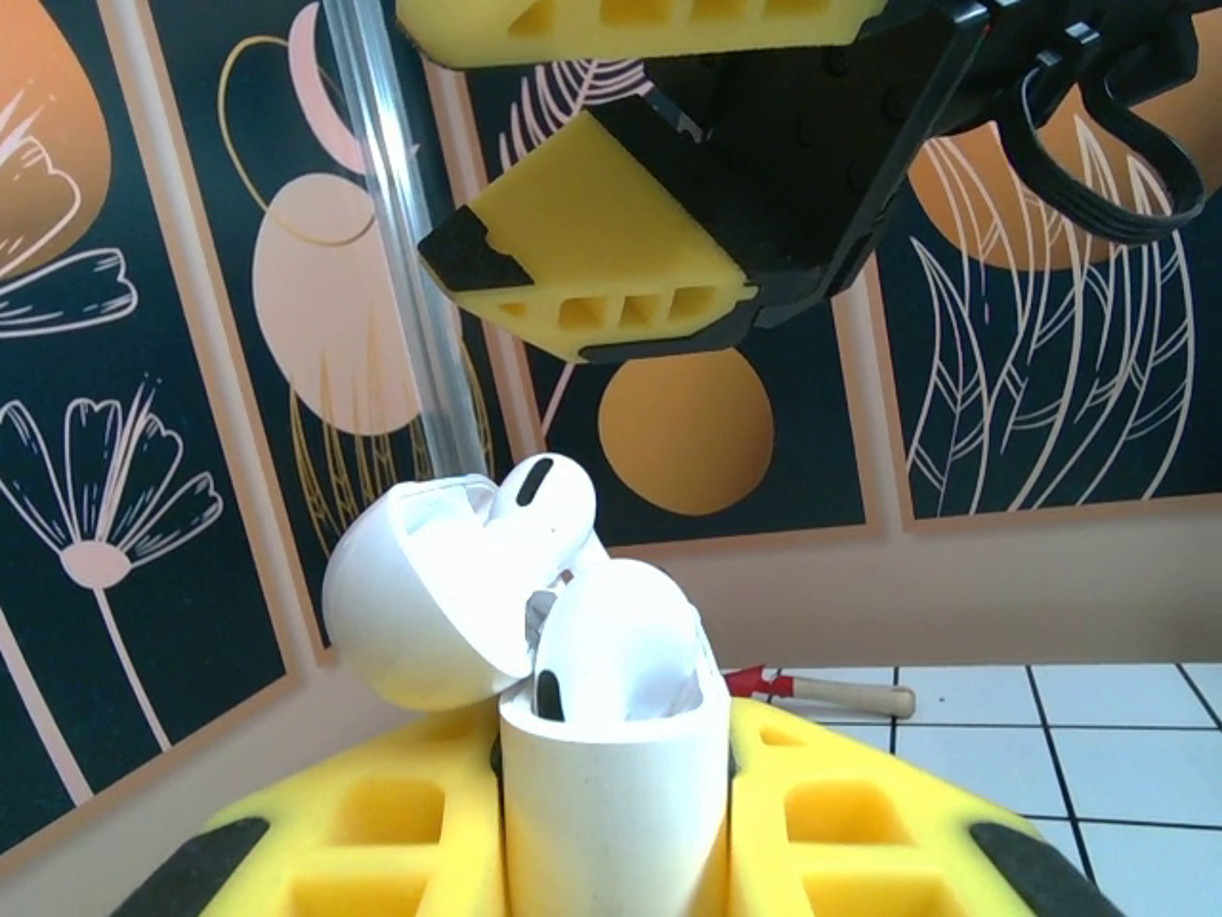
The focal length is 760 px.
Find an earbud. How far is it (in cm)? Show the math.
Position in the image: (617, 658)
Endpoints: (539, 643), (699, 643)
Size in the image = 699 - 539 = 160 px
Real size ≈ 1.7 cm
Distance from the camera = focal length * real size / size in the image = 760 * 1.7 / 160 = 8.1 cm
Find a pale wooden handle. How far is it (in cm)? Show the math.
Position in the image: (867, 698)
Endpoints: (795, 692), (915, 703)
Size in the image = sqrt((915 - 795)^2 + (703 - 692)^2) = 121 px
Real size ≈ 8.8 cm
Distance from the camera = focal length * real size / size in the image = 760 * 8.8 / 121 = 55.3 cm
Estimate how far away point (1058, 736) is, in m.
0.508
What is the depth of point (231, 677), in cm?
55.6
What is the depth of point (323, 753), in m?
0.623
